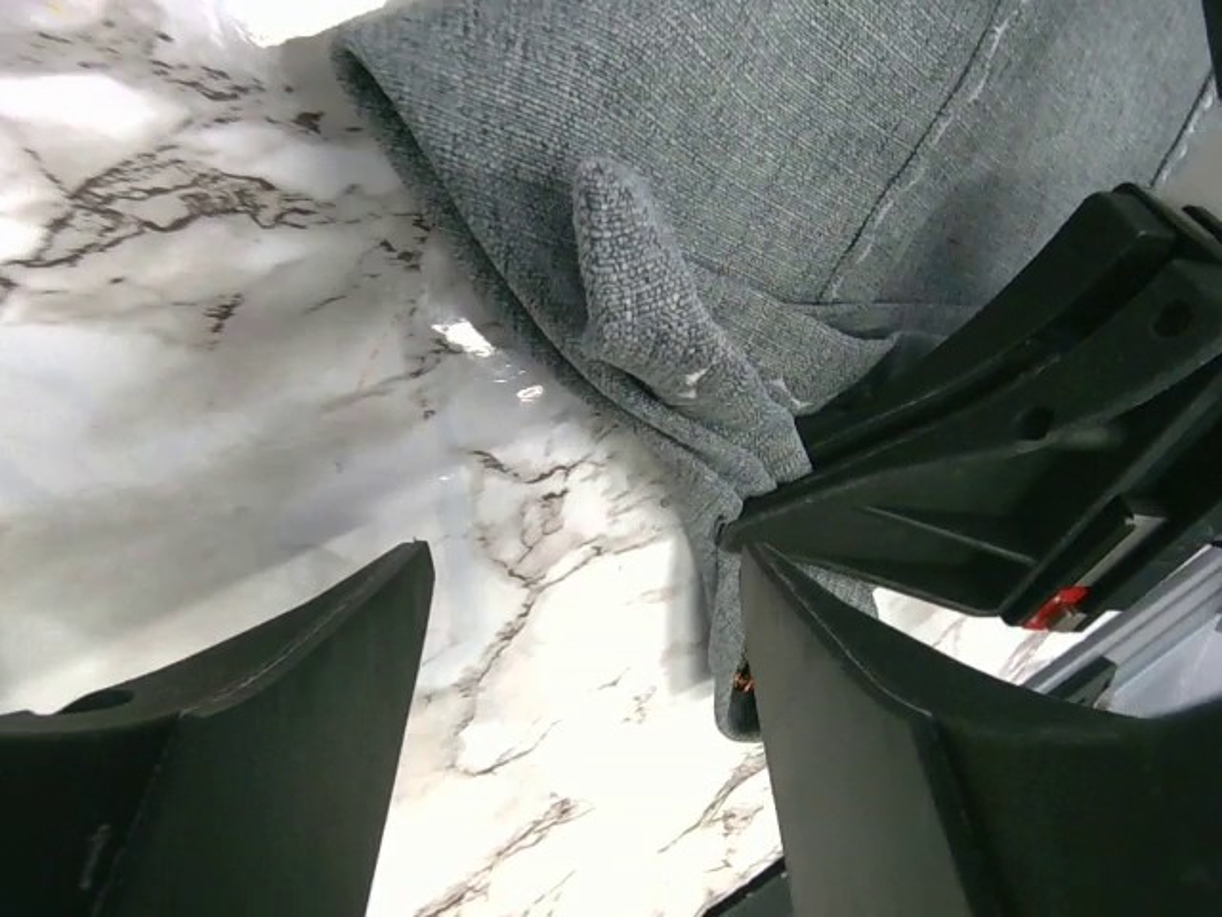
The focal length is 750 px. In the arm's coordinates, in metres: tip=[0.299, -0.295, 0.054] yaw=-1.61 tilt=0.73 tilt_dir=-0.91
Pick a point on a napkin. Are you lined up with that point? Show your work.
Napkin: pixel (764, 230)
Spot straight below the gripper: (497, 491)
Gap right in the image ≈ 0.072 m
Gap up in the image ≈ 0.056 m
Image right, in the arm's axes = (cos(yaw), sin(yaw)) = (cos(-1.61), sin(-1.61)) = (-0.039, -0.999)
Image up, in the arm's axes = (-sin(yaw), cos(yaw)) = (0.999, -0.039)
Move = gap right × image right + gap up × image up = 0.072 × (-0.039, -0.999) + 0.056 × (0.999, -0.039) = (0.053, -0.074) m
Target = tip + move = (0.299, -0.295) + (0.053, -0.074) = (0.352, -0.369) m
Distance to move = √(0.053² + (-0.074)²) = 0.091 m
Lined up (within 0.02 m)? 0.091 ≥ 0.02, so no
